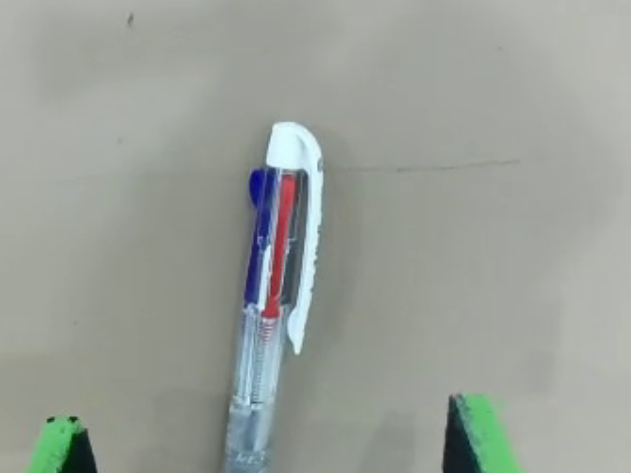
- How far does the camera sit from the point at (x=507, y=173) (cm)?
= 15.3
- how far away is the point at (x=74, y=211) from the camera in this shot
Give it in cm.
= 13.8
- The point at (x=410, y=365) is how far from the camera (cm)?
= 16.6
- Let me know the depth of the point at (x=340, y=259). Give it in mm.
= 153
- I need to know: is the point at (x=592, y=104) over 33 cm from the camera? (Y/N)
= N
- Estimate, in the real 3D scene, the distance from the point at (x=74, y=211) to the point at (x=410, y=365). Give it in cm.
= 8.8
